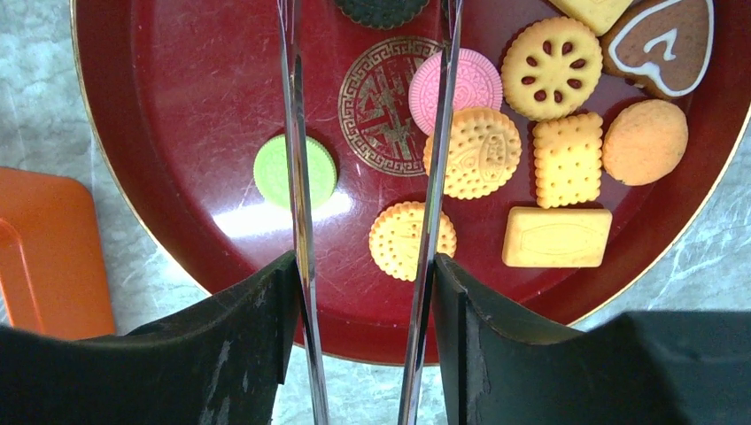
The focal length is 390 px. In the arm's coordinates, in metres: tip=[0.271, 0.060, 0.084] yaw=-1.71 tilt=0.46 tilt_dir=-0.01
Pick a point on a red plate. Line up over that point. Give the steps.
Red plate: pixel (178, 57)
Spot straight below the gripper: (381, 192)
Gap right in the picture ≈ -0.100 m
Gap up in the picture ≈ 0.073 m
Picture right, in the arm's axes = (cos(yaw), sin(yaw)) = (cos(-1.71), sin(-1.71)) = (-0.139, -0.990)
Picture up, in the arm's axes = (-sin(yaw), cos(yaw)) = (0.990, -0.139)
Move = gap right × picture right + gap up × picture up = -0.100 × (-0.139, -0.990) + 0.073 × (0.990, -0.139) = (0.086, 0.089) m
Goal = tip + move = (0.271, 0.060) + (0.086, 0.089) = (0.357, 0.149) m
Distance to move = √(0.086² + 0.089²) = 0.124 m
Lined up before the move (within 0.02 m)? 0.124 ≥ 0.02, so no
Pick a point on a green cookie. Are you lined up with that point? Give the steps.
Green cookie: pixel (269, 167)
Spot straight below the gripper: (381, 192)
Gap right in the picture ≈ -0.058 m
Gap up in the picture ≈ 0.017 m
Picture right, in the arm's axes = (cos(yaw), sin(yaw)) = (cos(-1.71), sin(-1.71)) = (-0.139, -0.990)
Picture up, in the arm's axes = (-sin(yaw), cos(yaw)) = (0.990, -0.139)
Move = gap right × picture right + gap up × picture up = -0.058 × (-0.139, -0.990) + 0.017 × (0.990, -0.139) = (0.025, 0.055) m
Goal = tip + move = (0.271, 0.060) + (0.025, 0.055) = (0.296, 0.115) m
Distance to move = √(0.025² + 0.055²) = 0.060 m
Lined up (within 0.02 m)? 0.060 ≥ 0.02, so no
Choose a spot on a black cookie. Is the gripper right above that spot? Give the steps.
Black cookie: pixel (379, 17)
Spot straight below the gripper: (381, 192)
Gap right in the picture ≈ 0.001 m
Gap up in the picture ≈ 0.088 m
Picture right, in the arm's axes = (cos(yaw), sin(yaw)) = (cos(-1.71), sin(-1.71)) = (-0.139, -0.990)
Picture up, in the arm's axes = (-sin(yaw), cos(yaw)) = (0.990, -0.139)
Move = gap right × picture right + gap up × picture up = 0.001 × (-0.139, -0.990) + 0.088 × (0.990, -0.139) = (0.087, -0.013) m
Goal = tip + move = (0.271, 0.060) + (0.087, -0.013) = (0.358, 0.047) m
Distance to move = √(0.087² + (-0.013)²) = 0.088 m
Lined up (within 0.02 m)? 0.088 ≥ 0.02, so no
